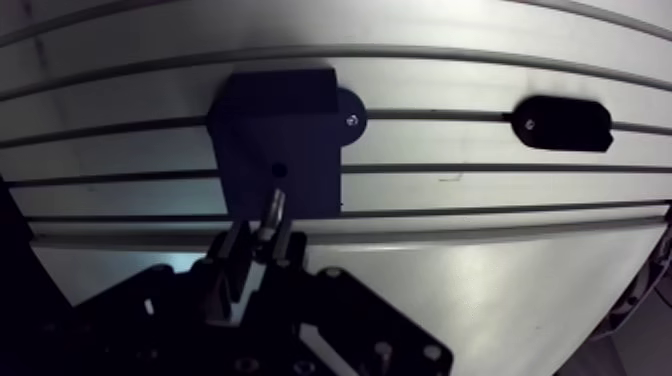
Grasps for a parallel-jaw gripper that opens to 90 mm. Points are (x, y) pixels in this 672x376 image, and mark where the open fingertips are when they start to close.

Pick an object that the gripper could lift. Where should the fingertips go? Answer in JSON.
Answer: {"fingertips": [[552, 153], [598, 94]]}

